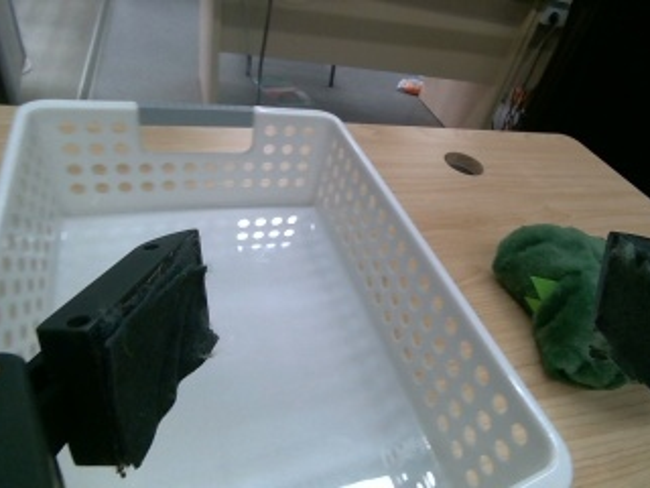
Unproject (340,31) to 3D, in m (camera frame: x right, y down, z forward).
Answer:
(0.055, -0.740, 1.533)

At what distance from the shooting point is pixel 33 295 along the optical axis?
0.24 metres

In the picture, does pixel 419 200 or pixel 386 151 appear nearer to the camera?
pixel 419 200

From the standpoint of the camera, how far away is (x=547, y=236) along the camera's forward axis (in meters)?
0.34

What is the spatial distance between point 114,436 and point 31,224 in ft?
0.75

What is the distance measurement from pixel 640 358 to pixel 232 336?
0.23 metres

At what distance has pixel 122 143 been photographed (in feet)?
1.02

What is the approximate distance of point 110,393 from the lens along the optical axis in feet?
0.21

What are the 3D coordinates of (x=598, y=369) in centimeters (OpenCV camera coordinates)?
(17.7, 8.1, 27.3)

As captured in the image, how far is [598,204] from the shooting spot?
510 millimetres

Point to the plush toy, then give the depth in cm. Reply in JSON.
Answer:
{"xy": [547, 291], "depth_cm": 31.5}

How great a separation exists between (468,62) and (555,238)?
1.62 meters

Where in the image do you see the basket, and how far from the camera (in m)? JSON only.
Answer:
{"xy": [232, 112], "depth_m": 0.326}

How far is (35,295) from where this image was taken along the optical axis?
24.3 cm

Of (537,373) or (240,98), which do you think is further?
(240,98)

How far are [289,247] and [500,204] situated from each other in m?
0.25

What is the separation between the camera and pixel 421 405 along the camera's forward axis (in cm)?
25.3

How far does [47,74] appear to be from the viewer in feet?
6.07

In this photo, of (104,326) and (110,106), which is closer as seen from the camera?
(104,326)
